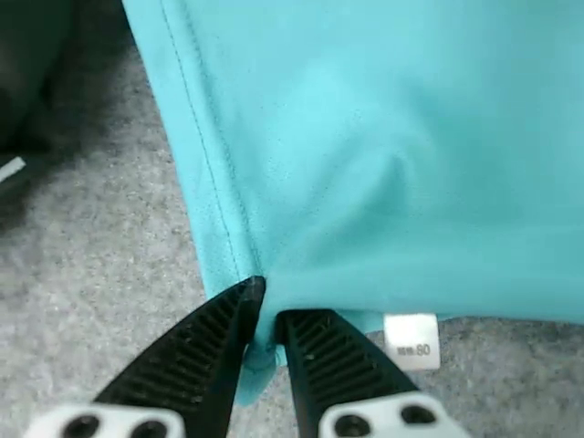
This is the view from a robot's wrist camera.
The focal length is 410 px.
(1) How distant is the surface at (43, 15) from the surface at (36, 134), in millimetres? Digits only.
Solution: 35
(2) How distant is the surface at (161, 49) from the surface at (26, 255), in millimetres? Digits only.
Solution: 91
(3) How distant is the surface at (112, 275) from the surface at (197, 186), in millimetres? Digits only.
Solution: 48
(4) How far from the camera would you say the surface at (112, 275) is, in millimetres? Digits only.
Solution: 154
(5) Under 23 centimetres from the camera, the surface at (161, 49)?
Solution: Yes.
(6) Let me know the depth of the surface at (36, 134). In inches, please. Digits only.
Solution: 5.0
